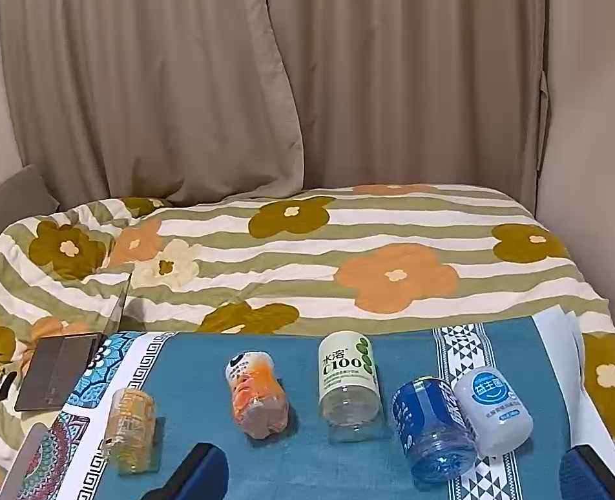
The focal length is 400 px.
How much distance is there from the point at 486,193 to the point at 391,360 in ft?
3.549

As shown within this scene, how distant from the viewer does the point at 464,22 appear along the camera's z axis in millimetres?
1200

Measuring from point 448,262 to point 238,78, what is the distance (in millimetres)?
975

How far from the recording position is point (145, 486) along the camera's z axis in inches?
13.96

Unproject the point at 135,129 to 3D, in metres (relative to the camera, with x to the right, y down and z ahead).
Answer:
(-0.725, -0.523, 1.503)

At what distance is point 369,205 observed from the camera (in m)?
1.245

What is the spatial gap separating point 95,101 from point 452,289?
5.004 ft

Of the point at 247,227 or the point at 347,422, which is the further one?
the point at 247,227

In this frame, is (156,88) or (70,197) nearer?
(156,88)

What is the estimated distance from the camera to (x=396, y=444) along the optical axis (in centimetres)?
35.7

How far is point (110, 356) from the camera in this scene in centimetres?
55.8

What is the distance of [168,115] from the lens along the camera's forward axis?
1.471 metres

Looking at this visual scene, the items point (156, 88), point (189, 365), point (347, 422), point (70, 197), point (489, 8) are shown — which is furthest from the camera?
point (70, 197)

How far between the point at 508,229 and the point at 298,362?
2.791 feet

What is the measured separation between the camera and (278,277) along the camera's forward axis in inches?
39.55

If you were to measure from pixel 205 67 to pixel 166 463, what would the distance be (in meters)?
1.339

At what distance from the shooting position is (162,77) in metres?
1.400

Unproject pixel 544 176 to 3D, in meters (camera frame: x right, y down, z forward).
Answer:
(0.858, -0.316, 1.290)

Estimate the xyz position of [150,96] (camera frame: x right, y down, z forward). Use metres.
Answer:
(-0.654, -0.642, 1.447)

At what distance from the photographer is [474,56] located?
126.9cm

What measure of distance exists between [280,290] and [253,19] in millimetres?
904

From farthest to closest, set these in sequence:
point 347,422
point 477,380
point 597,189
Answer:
point 597,189
point 347,422
point 477,380

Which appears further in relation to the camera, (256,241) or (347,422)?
(256,241)
